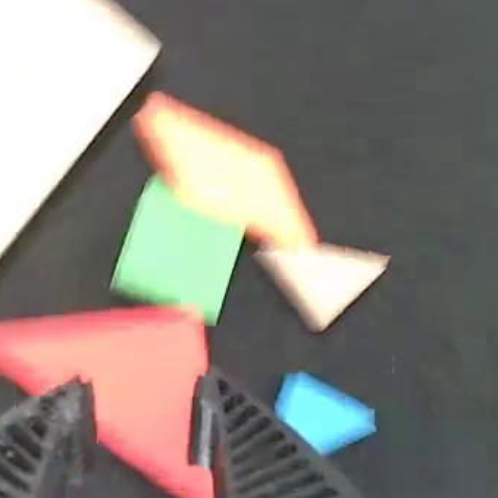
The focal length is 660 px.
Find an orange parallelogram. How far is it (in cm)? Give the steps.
Location: (224, 171)
Opposite edges: (135, 128), (307, 214)
Size in pixels = sqrt((307 - 135)^2 + (214 - 128)^2) = 192 px
Actual size ≈ 6.5 cm
Depth = focal length * actual size / size in pixels = 660 * 6.5 / 192 = 22.3 cm
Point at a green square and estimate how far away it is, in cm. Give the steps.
Location: (179, 251)
Opposite edges: (126, 232), (234, 268)
Size in pixels = sqrt((234 - 126)^2 + (268 - 232)^2) = 114 px
Actual size ≈ 3.5 cm
Depth = focal length * actual size / size in pixels = 660 * 3.5 / 114 = 20.3 cm
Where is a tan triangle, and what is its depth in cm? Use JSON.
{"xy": [322, 281], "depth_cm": 22.1}
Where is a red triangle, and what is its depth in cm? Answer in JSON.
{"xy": [130, 369], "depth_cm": 19.2}
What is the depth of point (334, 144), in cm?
23.2
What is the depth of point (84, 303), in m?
0.200
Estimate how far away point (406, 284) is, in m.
0.235
